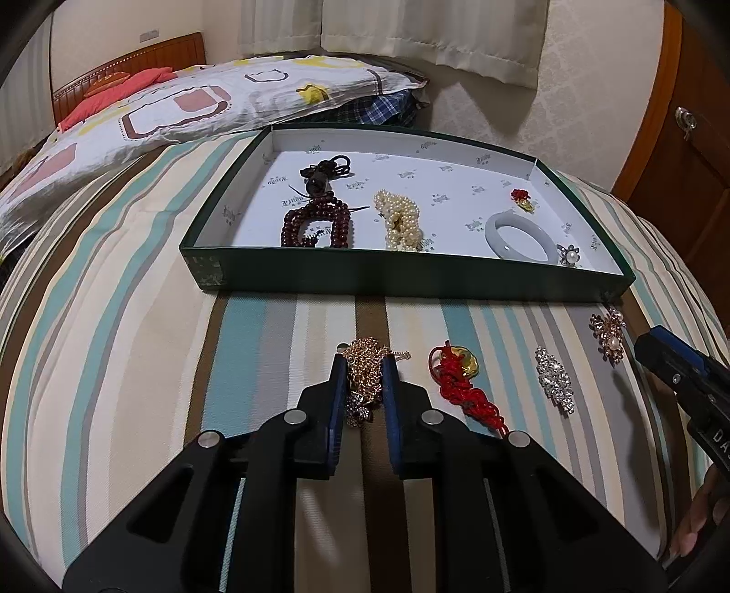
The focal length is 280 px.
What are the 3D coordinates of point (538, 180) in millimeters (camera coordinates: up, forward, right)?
(143, 284, 218)

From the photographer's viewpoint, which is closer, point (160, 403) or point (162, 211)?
point (160, 403)

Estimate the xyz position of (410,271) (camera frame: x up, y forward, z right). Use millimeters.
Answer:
(12, 142, 23)

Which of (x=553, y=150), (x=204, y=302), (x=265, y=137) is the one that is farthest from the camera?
(x=553, y=150)

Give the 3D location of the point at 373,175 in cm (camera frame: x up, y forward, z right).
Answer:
(11.3, 25.2, 0.8)

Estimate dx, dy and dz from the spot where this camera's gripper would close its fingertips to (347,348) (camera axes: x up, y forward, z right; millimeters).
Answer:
(8, 3, -8)

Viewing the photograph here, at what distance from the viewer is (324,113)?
2.026 feet

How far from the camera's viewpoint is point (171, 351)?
12.2cm

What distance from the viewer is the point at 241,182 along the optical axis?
20.1 cm

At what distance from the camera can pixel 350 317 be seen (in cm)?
14.9

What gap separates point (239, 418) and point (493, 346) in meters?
0.136

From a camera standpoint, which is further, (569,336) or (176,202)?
(176,202)

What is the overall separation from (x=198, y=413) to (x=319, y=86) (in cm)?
75.1

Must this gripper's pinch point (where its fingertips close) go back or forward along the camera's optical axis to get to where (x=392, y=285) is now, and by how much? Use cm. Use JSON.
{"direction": "forward", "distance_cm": 2.1}

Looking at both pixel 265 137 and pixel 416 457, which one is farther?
pixel 265 137

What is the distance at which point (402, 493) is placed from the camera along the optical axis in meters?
0.094

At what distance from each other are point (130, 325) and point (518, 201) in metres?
0.350

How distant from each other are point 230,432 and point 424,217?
197 millimetres

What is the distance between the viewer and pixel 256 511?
4.1cm

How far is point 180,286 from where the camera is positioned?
149mm

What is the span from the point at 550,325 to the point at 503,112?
2.776 feet

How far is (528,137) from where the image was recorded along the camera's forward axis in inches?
26.30

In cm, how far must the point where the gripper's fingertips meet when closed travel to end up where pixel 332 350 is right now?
1.8

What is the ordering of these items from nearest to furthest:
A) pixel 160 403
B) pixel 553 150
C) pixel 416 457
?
pixel 416 457 < pixel 160 403 < pixel 553 150

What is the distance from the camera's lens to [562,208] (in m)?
0.247

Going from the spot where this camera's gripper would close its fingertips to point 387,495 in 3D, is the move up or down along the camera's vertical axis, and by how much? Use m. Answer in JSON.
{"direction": "down", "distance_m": 0.048}

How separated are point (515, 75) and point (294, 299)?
2.752 feet
